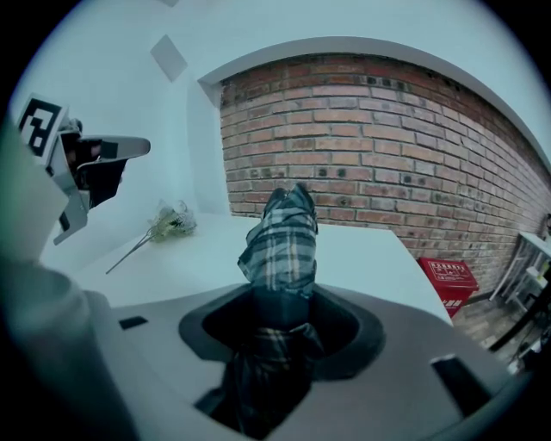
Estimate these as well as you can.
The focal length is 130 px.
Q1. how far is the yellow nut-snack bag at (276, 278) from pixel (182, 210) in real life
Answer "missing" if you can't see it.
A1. missing

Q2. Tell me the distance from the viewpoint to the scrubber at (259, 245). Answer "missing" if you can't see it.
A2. missing

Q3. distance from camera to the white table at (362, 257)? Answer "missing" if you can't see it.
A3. 9.1 inches

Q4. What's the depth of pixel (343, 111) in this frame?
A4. 15.8 inches

